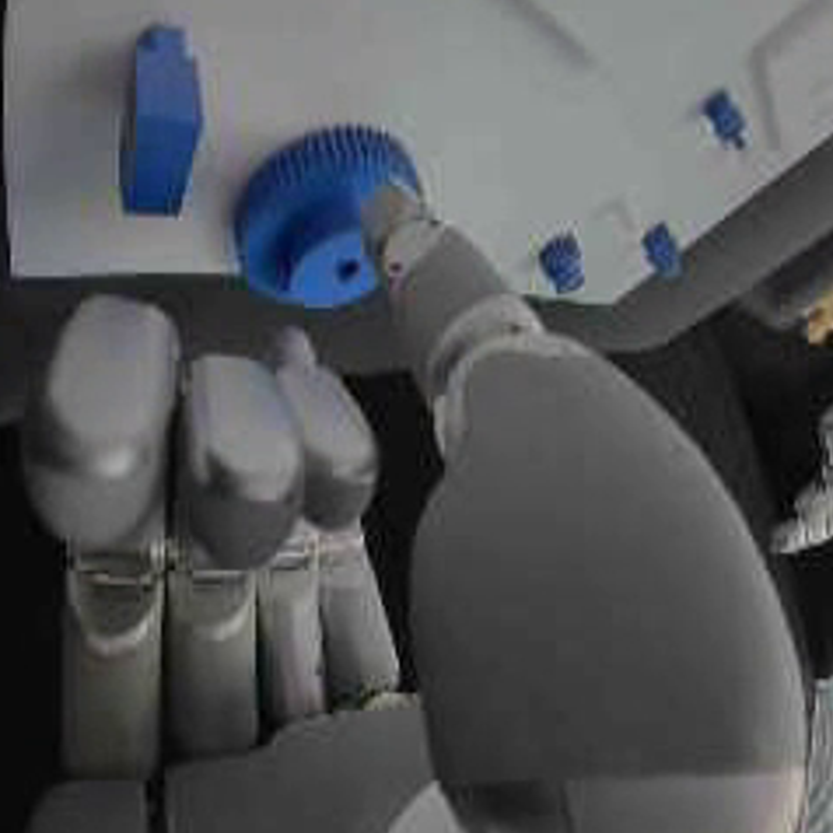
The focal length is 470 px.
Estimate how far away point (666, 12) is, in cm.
10.9
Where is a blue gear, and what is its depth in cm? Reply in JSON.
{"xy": [295, 218], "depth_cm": 12.5}
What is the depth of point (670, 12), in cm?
10.9
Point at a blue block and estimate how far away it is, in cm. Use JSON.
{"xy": [162, 99], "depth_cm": 6.8}
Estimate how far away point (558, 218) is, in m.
0.208
